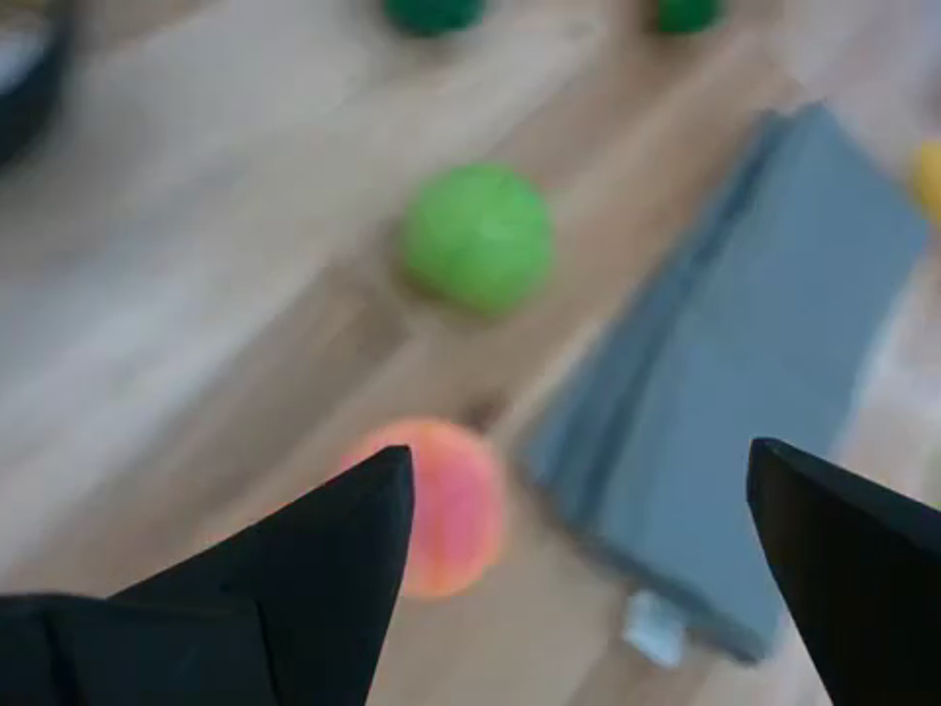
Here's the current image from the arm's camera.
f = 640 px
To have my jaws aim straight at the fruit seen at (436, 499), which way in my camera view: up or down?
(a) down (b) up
(a)
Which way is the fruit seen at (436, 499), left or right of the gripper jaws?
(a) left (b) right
(a)
